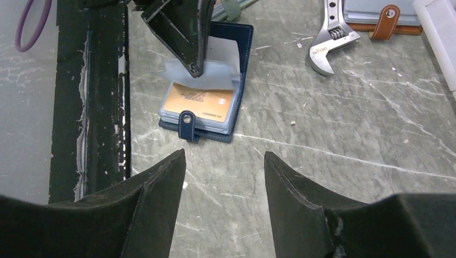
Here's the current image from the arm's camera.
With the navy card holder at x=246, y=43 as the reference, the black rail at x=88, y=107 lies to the left in the picture.
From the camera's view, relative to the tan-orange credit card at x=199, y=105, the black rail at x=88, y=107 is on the left.
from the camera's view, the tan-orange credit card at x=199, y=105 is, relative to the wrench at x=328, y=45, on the left.
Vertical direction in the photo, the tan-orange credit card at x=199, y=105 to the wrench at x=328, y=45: up.
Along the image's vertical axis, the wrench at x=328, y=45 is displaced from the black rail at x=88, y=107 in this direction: up.
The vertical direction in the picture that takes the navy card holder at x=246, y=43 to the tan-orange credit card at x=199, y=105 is down.
